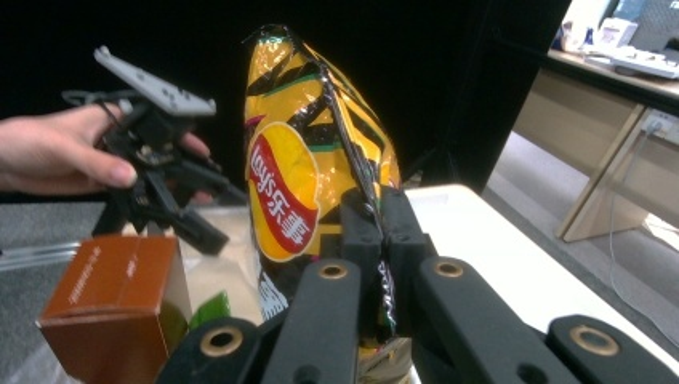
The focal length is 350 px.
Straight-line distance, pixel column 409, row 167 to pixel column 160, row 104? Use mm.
~1393 millimetres
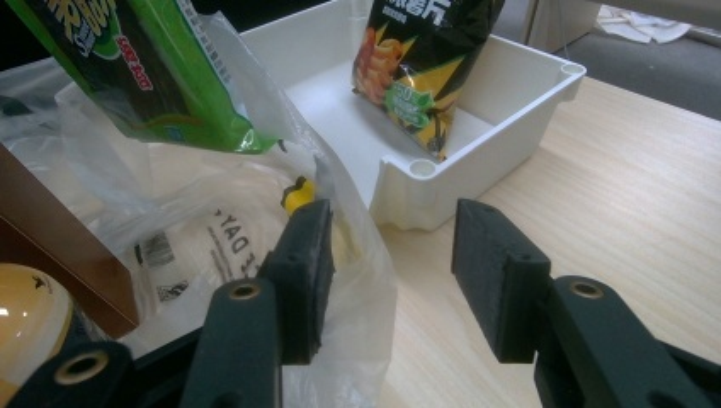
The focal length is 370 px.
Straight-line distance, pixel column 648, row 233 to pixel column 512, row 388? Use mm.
~166 millimetres
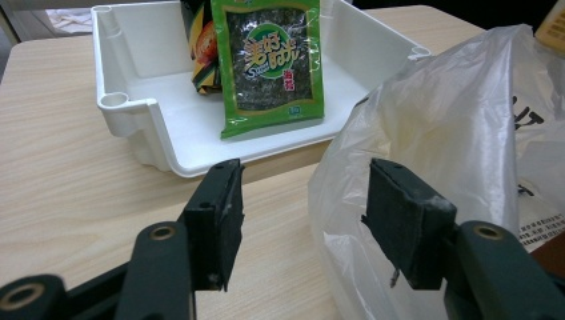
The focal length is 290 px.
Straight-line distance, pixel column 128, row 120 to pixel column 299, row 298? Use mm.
~160 millimetres
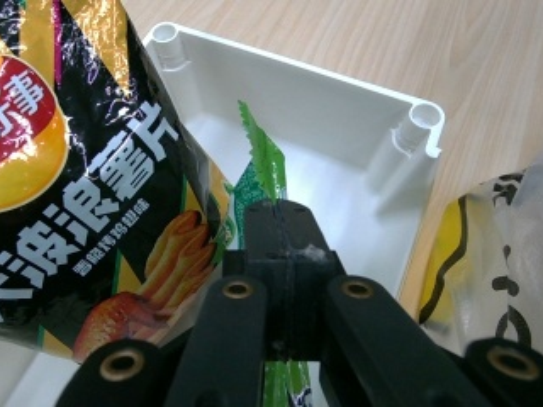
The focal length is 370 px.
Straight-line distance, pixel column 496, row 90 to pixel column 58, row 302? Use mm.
~349 millimetres
